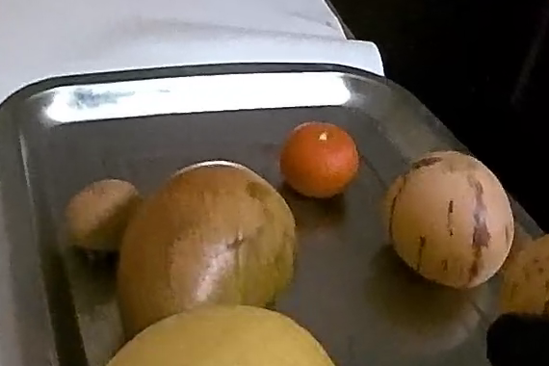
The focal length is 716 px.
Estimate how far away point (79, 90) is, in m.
0.32
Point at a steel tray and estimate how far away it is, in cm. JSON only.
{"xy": [209, 94], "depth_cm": 34.3}
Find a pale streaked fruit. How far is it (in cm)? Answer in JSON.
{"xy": [448, 221], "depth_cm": 24.2}
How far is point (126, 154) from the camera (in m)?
0.31
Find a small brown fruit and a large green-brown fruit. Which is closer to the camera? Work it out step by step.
Small brown fruit: pixel (100, 212), depth ≈ 24.5 cm
Large green-brown fruit: pixel (209, 244), depth ≈ 19.8 cm
Compare the depths: 19.8 < 24.5
Closer: large green-brown fruit
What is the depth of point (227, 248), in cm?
19.9
